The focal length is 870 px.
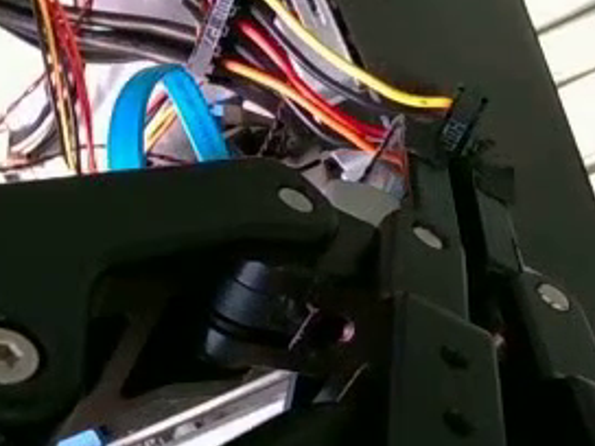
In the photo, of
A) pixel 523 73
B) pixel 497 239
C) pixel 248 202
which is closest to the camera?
pixel 248 202

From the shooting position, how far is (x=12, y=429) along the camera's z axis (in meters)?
0.068

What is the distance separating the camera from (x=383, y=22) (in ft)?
0.592

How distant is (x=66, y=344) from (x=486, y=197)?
0.295 feet

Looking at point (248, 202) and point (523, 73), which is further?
point (523, 73)

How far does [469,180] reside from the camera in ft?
0.493

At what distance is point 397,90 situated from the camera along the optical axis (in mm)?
181

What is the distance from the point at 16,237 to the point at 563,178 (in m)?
0.134

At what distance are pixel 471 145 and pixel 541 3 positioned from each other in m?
0.220

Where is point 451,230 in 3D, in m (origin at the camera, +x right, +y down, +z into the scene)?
(0.023, 0.001, 0.129)

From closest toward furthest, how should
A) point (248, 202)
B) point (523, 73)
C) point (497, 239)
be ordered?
point (248, 202), point (497, 239), point (523, 73)

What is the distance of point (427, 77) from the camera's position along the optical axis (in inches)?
7.20

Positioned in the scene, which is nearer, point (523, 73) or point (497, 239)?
point (497, 239)

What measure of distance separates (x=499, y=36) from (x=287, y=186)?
8.6 centimetres

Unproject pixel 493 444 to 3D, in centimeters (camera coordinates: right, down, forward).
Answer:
(1.9, 2.1, 8.0)

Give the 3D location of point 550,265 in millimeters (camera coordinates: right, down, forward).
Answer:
(58, 10, 192)

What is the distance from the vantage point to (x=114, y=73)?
341 mm

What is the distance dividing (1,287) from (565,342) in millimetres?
72

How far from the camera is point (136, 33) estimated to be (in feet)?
0.958

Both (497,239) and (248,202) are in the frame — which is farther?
(497,239)

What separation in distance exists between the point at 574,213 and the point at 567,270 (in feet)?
0.044

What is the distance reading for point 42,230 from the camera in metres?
0.087

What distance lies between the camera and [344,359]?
10.9 centimetres
